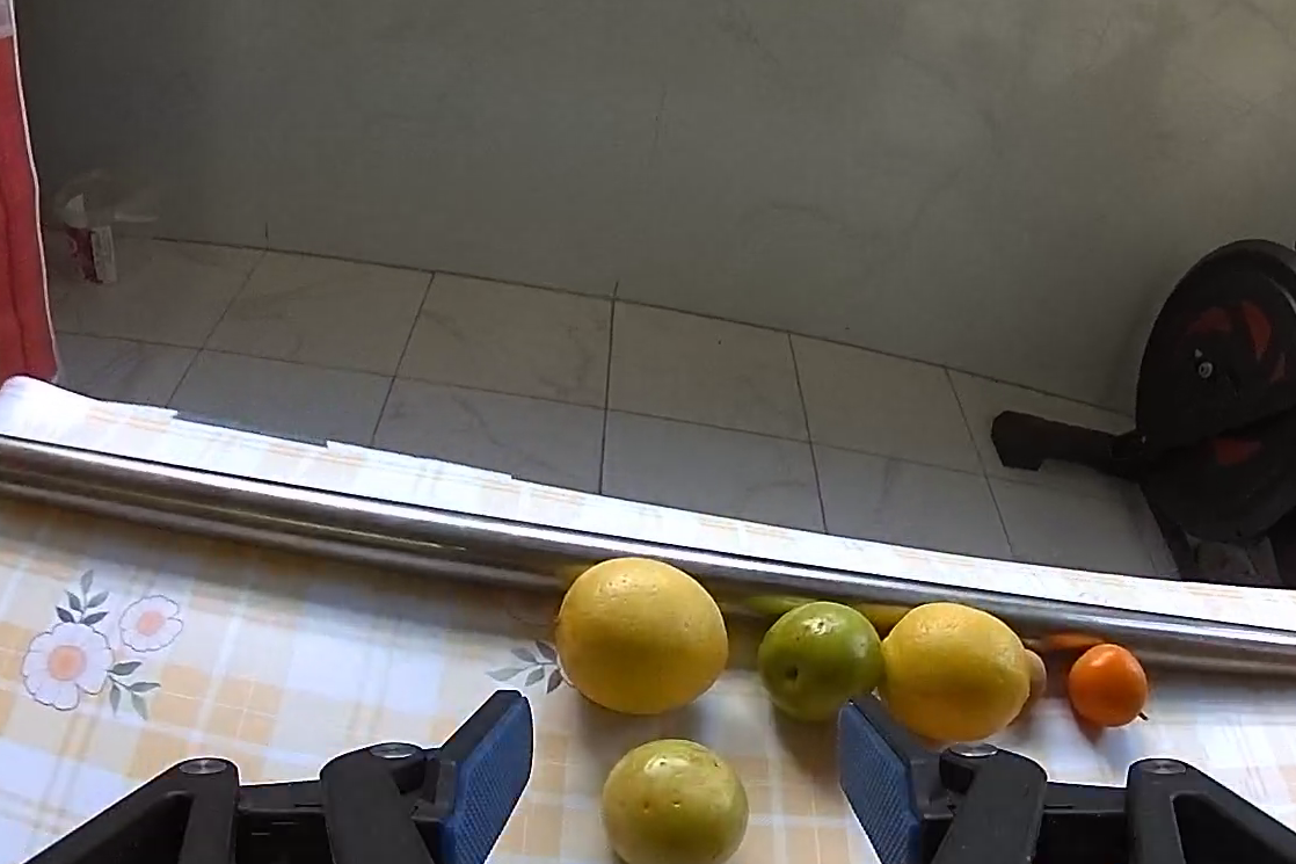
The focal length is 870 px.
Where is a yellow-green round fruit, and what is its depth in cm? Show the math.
Position in the image: (674, 807)
Edges: (603, 823), (744, 794)
Size in pixels = sqrt((744 - 603)^2 + (823 - 794)^2) = 144 px
True size ≈ 4.6 cm
Distance from the camera = focal length * true size / size in pixels = 870 * 4.6 / 144 = 27.8 cm
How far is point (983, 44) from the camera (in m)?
1.083
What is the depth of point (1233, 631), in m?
0.404
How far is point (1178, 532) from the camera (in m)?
1.237
